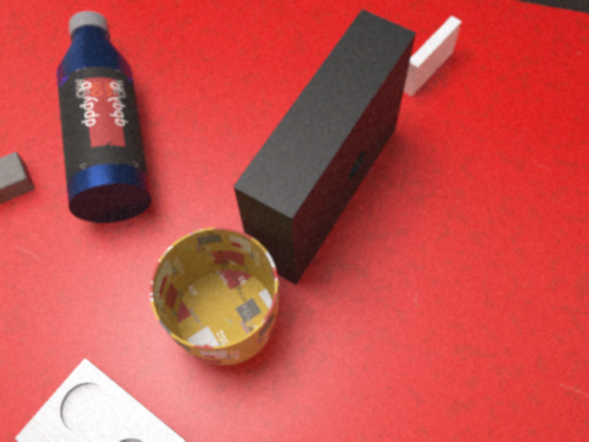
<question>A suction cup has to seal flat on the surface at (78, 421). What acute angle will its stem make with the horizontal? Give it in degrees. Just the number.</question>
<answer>90</answer>
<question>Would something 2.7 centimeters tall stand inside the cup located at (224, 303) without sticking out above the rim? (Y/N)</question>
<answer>Y</answer>
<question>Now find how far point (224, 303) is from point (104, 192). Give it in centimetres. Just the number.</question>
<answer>10.8</answer>
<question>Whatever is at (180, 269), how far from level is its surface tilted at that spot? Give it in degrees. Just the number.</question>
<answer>86</answer>
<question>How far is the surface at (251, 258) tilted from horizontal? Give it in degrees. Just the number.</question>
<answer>86</answer>
